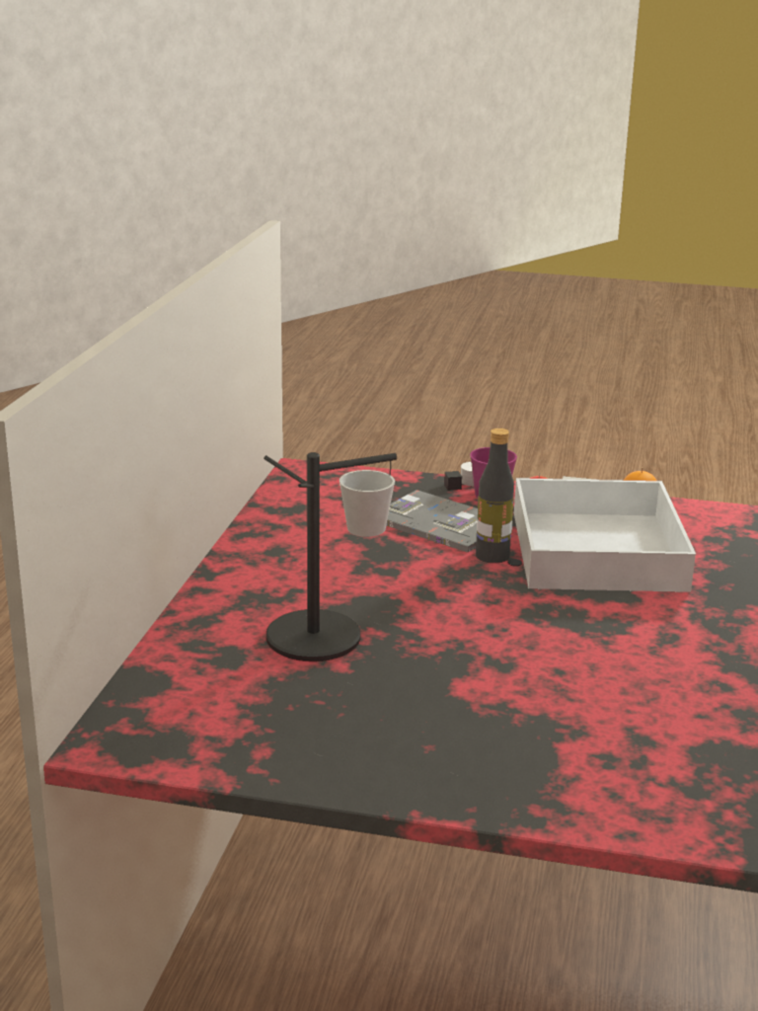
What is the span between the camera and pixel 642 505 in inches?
97.85

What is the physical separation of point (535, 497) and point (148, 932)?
3.348ft

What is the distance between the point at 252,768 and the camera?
5.722 ft

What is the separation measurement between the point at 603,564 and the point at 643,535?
239 millimetres

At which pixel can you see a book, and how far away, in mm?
(435, 519), 2437 mm

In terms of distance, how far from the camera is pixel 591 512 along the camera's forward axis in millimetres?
2493

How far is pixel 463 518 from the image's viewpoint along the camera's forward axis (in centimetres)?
244.3

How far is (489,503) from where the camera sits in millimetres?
2264

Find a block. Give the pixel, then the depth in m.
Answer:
(453, 480), 2.586 m

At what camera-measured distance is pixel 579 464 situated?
449.2 centimetres

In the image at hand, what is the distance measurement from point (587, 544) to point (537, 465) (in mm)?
2117

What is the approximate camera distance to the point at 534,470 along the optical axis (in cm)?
443.7

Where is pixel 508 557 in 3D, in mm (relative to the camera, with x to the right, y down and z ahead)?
(225, 90, 2320)

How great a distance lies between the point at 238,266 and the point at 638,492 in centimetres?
83.5

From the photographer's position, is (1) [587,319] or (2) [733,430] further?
(1) [587,319]

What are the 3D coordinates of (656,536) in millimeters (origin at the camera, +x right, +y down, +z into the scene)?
(500, 56, 2411)

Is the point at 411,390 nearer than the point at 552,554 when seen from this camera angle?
No

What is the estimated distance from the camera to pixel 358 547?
7.723 ft

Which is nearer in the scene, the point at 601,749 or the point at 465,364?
the point at 601,749
